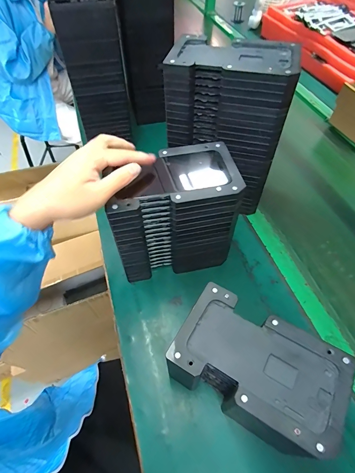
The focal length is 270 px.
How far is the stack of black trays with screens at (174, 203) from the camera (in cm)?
45.6
